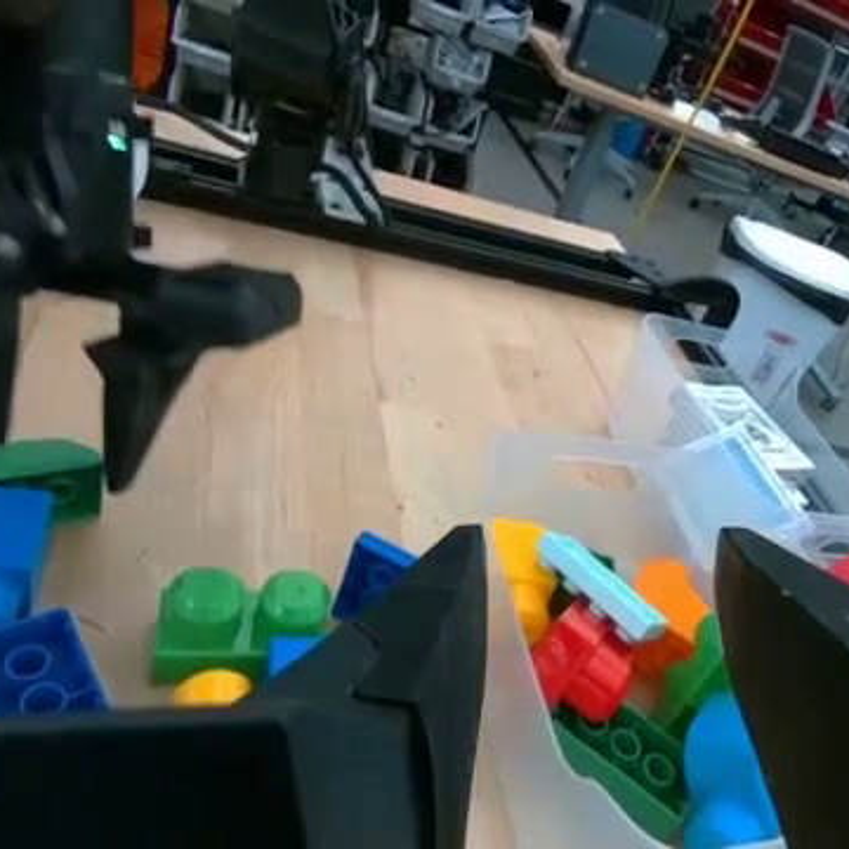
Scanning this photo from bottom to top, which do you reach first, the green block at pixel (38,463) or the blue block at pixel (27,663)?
The blue block
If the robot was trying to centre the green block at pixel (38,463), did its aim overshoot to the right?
Yes
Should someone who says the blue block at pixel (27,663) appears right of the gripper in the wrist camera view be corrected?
Yes
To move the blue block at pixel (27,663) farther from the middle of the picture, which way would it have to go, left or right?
Left
